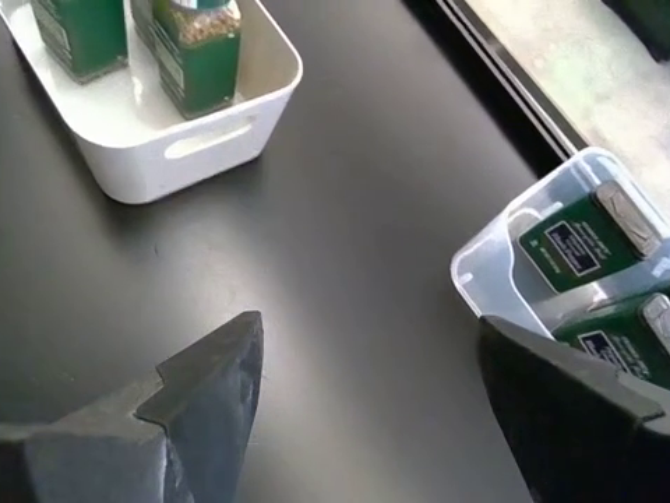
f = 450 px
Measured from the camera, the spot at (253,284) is 0.307 m away.
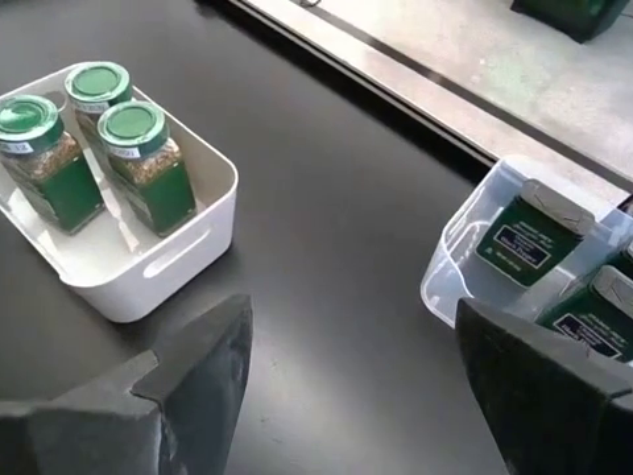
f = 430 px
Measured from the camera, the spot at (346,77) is 0.510 m away.
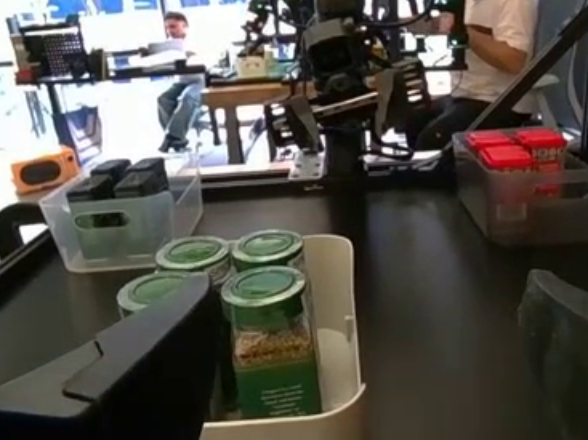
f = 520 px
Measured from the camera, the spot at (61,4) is 3.274 m away.
